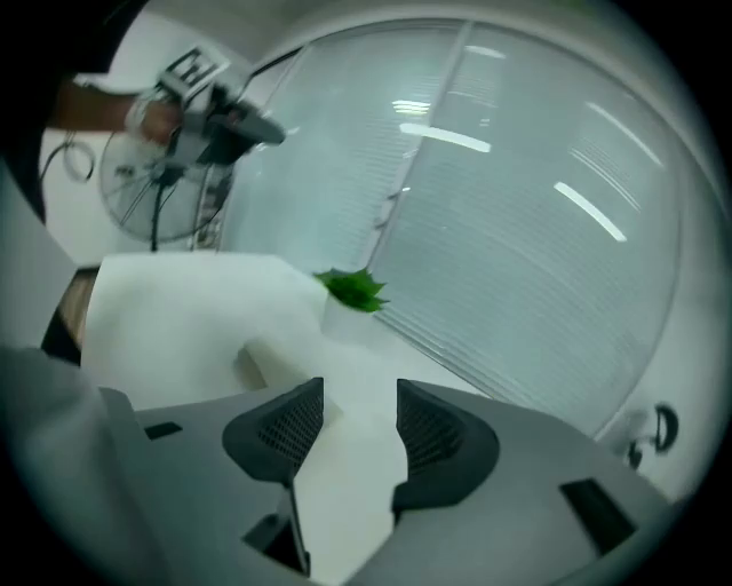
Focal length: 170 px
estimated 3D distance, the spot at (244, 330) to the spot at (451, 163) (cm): 66.5
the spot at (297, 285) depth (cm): 56.0
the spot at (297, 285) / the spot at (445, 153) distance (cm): 62.5
